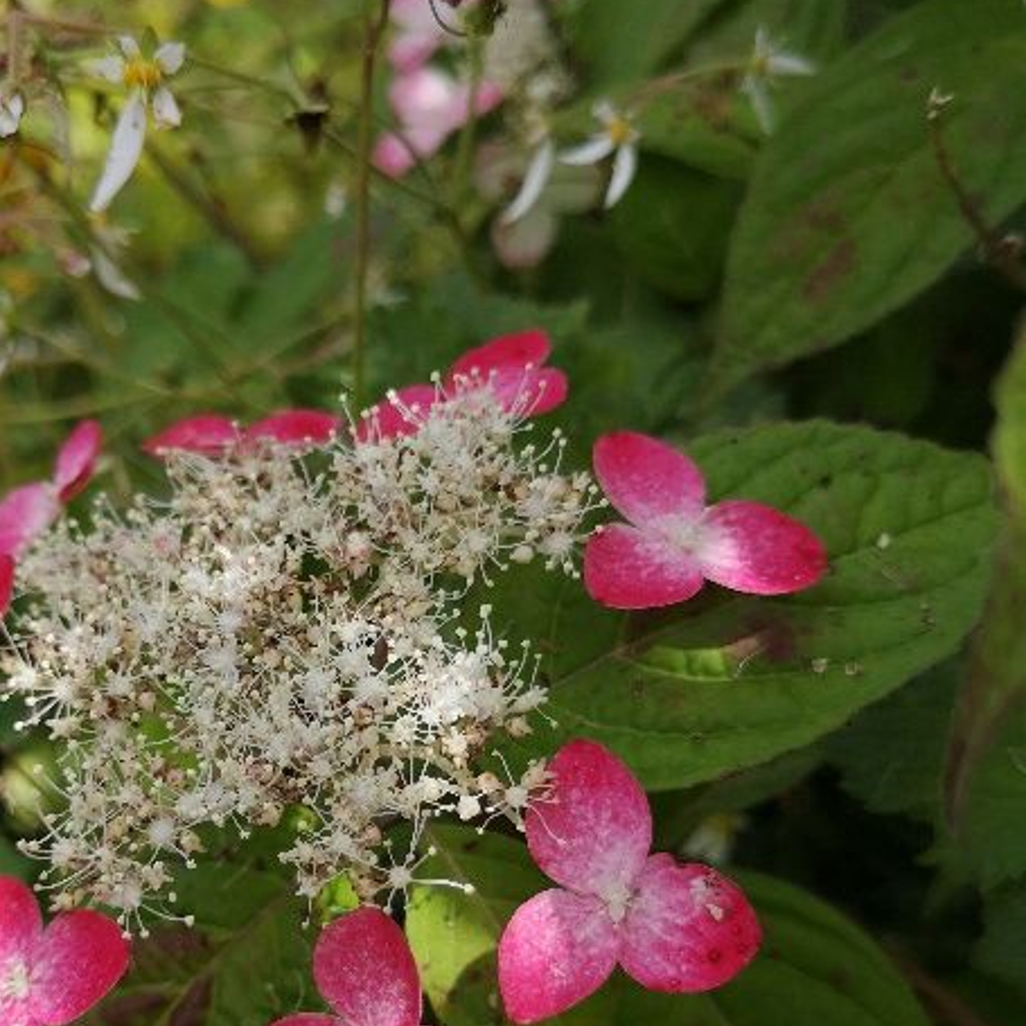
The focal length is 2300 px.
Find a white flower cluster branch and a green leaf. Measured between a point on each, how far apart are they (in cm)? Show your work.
White flower cluster branch: pixel (292, 650), depth ≈ 20.5 cm
Green leaf: pixel (781, 643), depth ≈ 20.6 cm
Offset across the image ≈ 4.4 cm
Depth offset = 20.6 - 20.5 = 0.1 cm
Straight-line distance = sqrt(offset across the image^2 + depth offset^2) = sqrt(4.4^2 + 0.1^2) = 4.4 cm
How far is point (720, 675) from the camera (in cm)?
20.7
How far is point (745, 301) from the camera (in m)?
0.256
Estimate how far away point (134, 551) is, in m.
0.216
